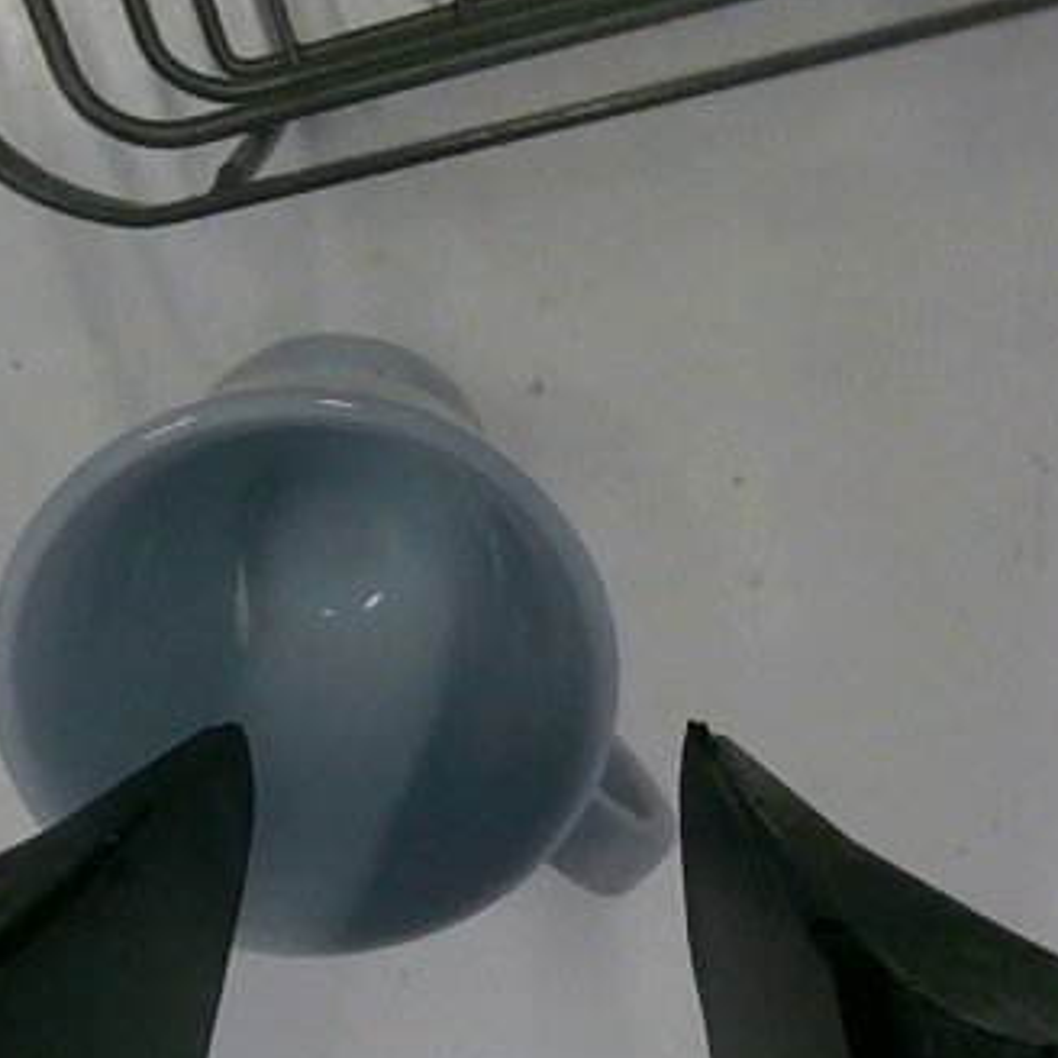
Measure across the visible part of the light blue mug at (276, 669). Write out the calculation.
Real size ≈ 8.6 cm
Opposite edges: (0, 753), (596, 573)
Size in the image = √((596 - 0)² + (753 - 573)²) = 623 px
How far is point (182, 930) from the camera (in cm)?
11.8
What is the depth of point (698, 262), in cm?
25.0
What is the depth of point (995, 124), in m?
0.245
